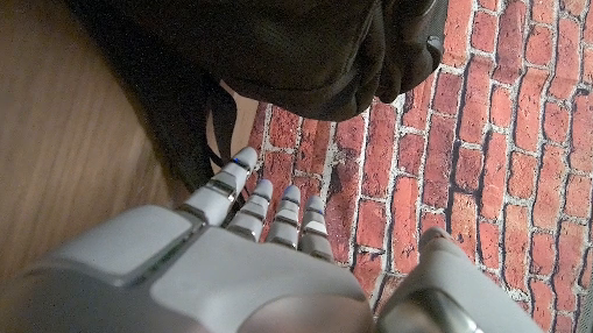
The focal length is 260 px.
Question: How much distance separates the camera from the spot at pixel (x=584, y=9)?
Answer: 57.2 cm

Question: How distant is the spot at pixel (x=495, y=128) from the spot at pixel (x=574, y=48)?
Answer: 26.7 cm

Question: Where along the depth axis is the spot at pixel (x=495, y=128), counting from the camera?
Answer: 55.3 cm

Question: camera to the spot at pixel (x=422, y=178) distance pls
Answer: 53.4 cm

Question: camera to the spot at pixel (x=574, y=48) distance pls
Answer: 56.6 cm

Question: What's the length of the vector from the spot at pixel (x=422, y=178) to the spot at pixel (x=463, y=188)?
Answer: 9.6 cm

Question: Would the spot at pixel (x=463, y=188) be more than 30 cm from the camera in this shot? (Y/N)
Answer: Y

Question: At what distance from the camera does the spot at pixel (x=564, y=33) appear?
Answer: 57.0 cm

